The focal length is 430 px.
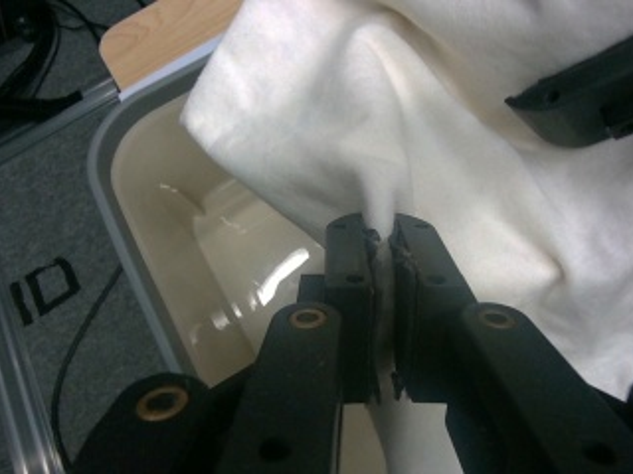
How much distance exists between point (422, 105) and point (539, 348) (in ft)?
0.221

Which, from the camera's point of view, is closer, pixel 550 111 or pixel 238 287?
pixel 550 111

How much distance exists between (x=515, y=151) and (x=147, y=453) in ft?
0.321

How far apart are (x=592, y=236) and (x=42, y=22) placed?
160.7 cm

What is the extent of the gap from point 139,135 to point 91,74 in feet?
3.975

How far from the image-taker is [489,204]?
0.351 feet

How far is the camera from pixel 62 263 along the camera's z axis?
1054 mm

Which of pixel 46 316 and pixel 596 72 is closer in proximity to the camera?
pixel 596 72

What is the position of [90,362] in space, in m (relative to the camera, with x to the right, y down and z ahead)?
(-0.496, 0.276, 0.961)

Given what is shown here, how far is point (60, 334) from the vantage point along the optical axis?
3.270ft

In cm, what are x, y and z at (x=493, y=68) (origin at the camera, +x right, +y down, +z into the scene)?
(4.0, -3.8, 9.4)

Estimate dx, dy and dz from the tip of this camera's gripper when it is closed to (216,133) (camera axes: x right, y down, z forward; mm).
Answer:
(-45, -39, 17)

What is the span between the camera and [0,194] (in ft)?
3.794

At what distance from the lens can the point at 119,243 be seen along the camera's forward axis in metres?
0.179

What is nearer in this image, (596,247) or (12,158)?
(596,247)

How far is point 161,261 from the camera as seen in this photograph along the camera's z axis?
0.652ft

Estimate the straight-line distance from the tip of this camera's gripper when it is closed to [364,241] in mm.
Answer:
23

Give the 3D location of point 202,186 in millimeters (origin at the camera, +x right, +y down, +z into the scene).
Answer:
(-69, -31, 264)

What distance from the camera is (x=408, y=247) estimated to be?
0.087 metres

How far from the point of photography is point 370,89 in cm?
10.1

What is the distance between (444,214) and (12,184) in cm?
134.5

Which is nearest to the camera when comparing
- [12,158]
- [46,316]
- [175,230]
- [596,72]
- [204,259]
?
[596,72]

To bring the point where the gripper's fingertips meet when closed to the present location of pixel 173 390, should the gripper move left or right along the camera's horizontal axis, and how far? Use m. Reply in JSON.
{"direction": "left", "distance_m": 0.035}

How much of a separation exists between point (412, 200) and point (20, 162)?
1359 millimetres

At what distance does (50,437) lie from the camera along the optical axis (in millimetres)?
920

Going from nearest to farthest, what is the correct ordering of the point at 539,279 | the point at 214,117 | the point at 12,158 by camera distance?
the point at 539,279 < the point at 214,117 < the point at 12,158

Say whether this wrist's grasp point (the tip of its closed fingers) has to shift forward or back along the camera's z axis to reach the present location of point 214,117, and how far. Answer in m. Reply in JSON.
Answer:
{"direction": "forward", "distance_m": 0.019}
